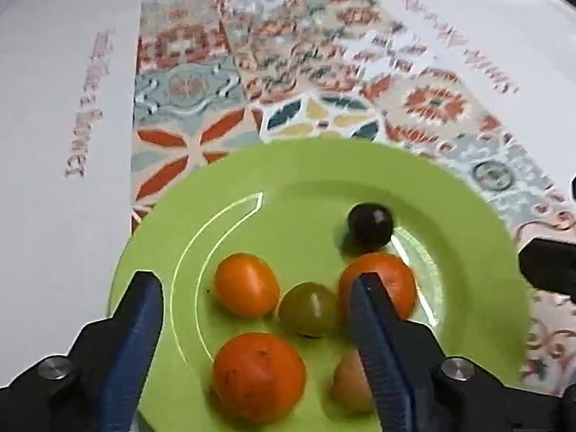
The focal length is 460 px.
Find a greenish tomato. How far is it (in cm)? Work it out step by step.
Pixel: (310, 310)
Opposite edges: (304, 281), (310, 338)
Size in the image = √((310 - 304)² + (338 - 281)²) = 57 px
Actual size ≈ 2.7 cm
Distance from the camera = focal length · actual size / size in the image = 460 · 2.7 / 57 = 21.8 cm
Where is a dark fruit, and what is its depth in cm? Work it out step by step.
Pixel: (370, 225)
Opposite edges: (347, 227), (393, 227)
Size in the image = 393 - 347 = 46 px
Actual size ≈ 2.5 cm
Distance from the camera = focal length · actual size / size in the image = 460 · 2.5 / 46 = 25.0 cm
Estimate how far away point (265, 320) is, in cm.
22.0
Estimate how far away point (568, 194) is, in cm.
26.3
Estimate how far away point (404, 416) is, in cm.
7.2
